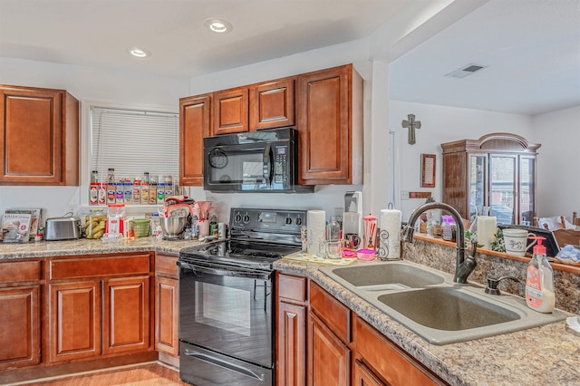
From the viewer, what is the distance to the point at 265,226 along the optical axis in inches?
97.7

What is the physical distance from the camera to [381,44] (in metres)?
2.10

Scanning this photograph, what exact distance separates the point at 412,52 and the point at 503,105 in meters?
2.47

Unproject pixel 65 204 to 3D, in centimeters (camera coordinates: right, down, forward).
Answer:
(-192, 10, 275)

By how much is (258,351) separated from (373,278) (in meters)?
0.78

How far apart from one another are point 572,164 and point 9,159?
620 cm

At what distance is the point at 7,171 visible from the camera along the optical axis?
239 cm

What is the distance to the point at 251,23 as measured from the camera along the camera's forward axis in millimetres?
2059

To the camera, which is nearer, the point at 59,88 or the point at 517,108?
the point at 59,88

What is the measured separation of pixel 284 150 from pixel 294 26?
809 mm

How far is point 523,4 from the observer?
6.61 ft

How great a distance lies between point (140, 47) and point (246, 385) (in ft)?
8.05

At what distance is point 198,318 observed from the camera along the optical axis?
205 centimetres

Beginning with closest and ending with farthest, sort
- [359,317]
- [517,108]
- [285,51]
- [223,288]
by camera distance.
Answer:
[359,317] < [223,288] < [285,51] < [517,108]

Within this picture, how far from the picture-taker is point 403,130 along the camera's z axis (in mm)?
4391

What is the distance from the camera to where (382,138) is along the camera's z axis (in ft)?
7.32

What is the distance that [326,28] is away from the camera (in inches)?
83.7

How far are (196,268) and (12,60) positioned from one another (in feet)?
7.79

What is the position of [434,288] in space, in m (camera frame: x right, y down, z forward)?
(0.60, 0.40, 1.34)

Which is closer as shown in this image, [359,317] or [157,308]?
[359,317]

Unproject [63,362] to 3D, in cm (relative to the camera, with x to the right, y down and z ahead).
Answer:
(-157, 118, 224)

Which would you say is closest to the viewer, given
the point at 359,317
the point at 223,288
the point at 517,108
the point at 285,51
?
the point at 359,317

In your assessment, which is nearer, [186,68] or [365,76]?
[365,76]
